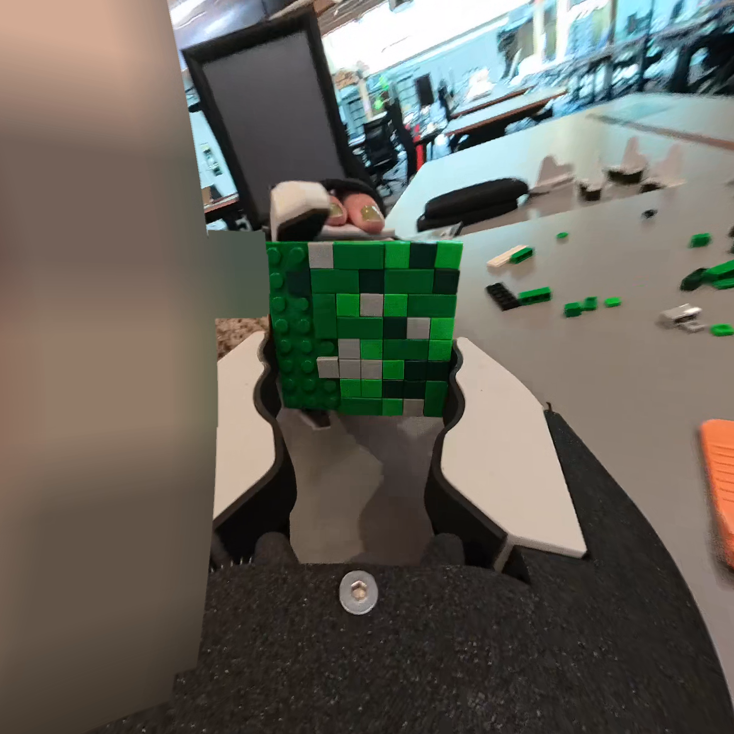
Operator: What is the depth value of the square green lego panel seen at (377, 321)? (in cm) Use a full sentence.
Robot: The distance from the camera to the square green lego panel seen at (377, 321) is 11.4 centimeters.
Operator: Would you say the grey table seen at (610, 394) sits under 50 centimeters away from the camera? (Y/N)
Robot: Y
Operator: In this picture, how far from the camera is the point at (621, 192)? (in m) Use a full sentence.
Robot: Relative to the camera, the point at (621, 192) sits at a depth of 0.498 meters.
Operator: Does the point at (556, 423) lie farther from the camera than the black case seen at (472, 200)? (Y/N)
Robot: N
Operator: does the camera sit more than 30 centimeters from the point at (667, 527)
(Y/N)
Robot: N
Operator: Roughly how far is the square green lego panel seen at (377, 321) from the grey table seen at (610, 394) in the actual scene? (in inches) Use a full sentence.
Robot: Taking depth into account, the square green lego panel seen at (377, 321) and the grey table seen at (610, 394) are 6.3 inches apart.
